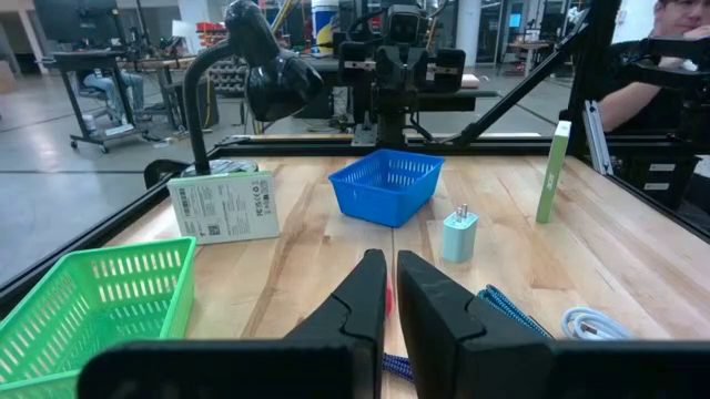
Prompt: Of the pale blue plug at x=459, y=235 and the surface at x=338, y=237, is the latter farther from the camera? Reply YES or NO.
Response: YES

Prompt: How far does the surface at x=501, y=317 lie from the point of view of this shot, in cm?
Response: From the viewpoint of this photo, the surface at x=501, y=317 is 6.6 cm away.

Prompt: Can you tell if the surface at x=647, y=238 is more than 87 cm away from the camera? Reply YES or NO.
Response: NO

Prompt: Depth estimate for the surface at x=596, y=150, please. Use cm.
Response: The depth of the surface at x=596, y=150 is 65.7 cm.

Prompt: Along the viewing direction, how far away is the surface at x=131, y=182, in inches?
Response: The estimated depth of the surface at x=131, y=182 from the camera is 92.4 in.

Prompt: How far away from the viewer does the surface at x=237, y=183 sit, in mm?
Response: The estimated depth of the surface at x=237, y=183 from the camera is 436 mm.

